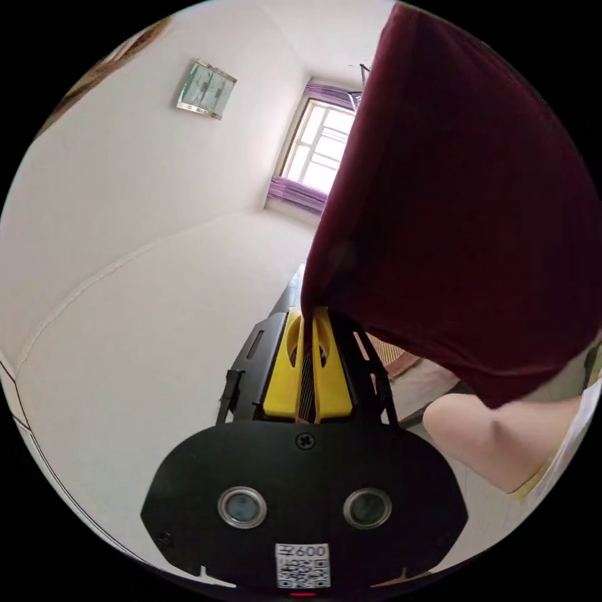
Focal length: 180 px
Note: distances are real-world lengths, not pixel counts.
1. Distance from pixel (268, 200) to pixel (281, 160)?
Roughly 1.48 m
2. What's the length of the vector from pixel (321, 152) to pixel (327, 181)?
Roughly 1.10 m
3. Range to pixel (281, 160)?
Roughly 4.71 m
